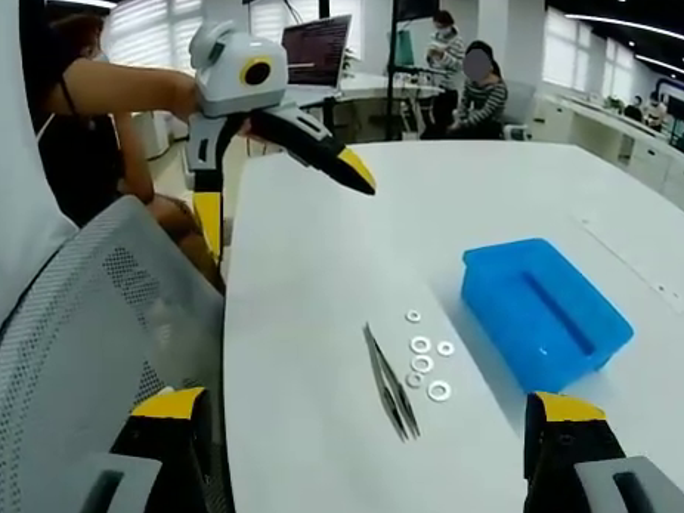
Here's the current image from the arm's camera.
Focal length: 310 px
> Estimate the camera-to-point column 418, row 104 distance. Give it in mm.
The distance from the camera to point column 418, row 104 is 2149 mm.
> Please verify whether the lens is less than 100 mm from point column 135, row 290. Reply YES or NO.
NO
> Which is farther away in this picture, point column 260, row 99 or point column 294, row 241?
Measured from the camera, the farther of point column 260, row 99 and point column 294, row 241 is point column 294, row 241.
